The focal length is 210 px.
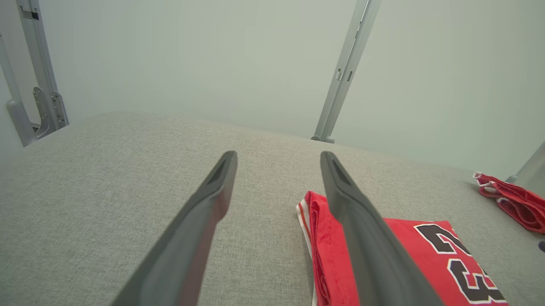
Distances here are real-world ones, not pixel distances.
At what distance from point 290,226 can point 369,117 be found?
70.1 centimetres

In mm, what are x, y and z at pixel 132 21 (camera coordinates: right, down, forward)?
(-431, -387, 622)

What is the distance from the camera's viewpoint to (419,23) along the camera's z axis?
654mm

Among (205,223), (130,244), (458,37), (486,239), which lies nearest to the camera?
(205,223)

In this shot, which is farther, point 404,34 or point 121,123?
point 404,34

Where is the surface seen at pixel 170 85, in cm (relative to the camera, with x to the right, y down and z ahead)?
(-35.8, -21.5, 72.4)

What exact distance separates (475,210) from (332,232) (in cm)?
33.5

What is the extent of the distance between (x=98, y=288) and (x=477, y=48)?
111.6 centimetres

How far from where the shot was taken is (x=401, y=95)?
2.528ft

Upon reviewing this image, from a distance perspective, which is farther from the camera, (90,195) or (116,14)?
(116,14)

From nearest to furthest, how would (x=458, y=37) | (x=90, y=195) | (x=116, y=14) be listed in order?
(x=90, y=195), (x=116, y=14), (x=458, y=37)

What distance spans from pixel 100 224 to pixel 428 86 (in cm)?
98.6

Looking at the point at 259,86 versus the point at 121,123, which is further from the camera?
the point at 259,86

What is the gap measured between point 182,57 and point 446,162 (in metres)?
1.174

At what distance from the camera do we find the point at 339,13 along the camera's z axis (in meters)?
0.633

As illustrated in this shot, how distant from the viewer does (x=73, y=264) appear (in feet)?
0.563

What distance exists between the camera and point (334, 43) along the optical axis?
676 millimetres

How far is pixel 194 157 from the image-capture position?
0.327m

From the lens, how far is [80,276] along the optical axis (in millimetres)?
166

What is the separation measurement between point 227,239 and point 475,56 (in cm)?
100.5

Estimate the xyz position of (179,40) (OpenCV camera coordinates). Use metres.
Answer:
(-0.297, -0.342, 0.655)

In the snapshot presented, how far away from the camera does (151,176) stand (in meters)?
0.275

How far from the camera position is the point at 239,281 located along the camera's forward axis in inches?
7.41
